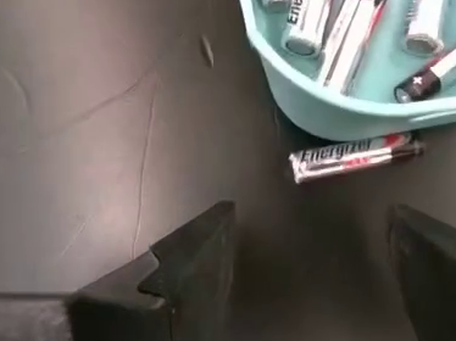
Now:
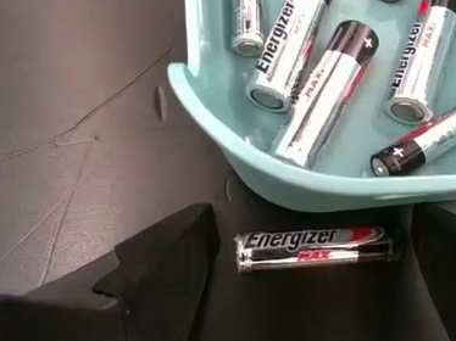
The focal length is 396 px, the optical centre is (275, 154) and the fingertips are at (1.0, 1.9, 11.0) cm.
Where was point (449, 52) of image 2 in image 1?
out of view
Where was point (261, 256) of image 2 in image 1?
[315, 167]
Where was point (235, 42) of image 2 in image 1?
[265, 0]
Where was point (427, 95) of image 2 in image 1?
[437, 29]
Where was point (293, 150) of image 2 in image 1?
[328, 87]
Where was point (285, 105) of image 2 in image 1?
[316, 50]
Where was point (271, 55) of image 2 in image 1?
[298, 8]
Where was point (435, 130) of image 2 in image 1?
[448, 59]
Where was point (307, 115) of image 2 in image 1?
[337, 56]
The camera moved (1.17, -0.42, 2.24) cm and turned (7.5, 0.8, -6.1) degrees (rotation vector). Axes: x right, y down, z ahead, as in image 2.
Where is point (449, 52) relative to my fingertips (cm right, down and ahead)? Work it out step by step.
Same point in image 1: out of view, so can't triangulate
Depth: about 12.2 cm
Right of the camera = (x - centre x) * depth / focal length = (449 - 275) * 12.2 / 396 = 5.4 cm
Down from the camera = (y - centre y) * depth / focal length = (52 - 154) * 12.2 / 396 = -3.1 cm
From the fingertips = (right, down, depth) - fingertips = (5.4, -3.1, 12.2) - (1.0, 1.9, 11.0) = (4.4, -5.0, 1.2) cm
Would closing now pinch that exact spot? no
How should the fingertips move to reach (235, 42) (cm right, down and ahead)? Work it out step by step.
Same point in image 1: (265, 0)
Lens distortion: small
Corrected for the turn = (265, 0) rotated by (-7.5, -0.8, 6.1) degrees = (273, 57)
Shift in x = 273 - 235 = 38 px
Pixels from centre = 273 - 275 = -2 px
Depth = (focal length * move right - pixels from centre * move ahead) / shift = (396 * 1.17 - (-2) * 2.24) / 38 = (463.32 - (-4.48)) / 38 = 467.8 / 38 = 12.3 cm
Right of the camera = (x - centre x) * depth / focal length = (235 - 275) * 12.3 / 396 = -1.2 cm
Down from the camera = (y - centre y) * depth / focal length = (42 - 154) * 12.3 / 396 = -3.5 cm
From the fingertips = (right, down, depth) - fingertips = (-1.2, -3.5, 12.3) - (1.0, 1.9, 11.0) = (-2.2, -5.4, 1.3) cm
Would closing now pinch that exact spot? no
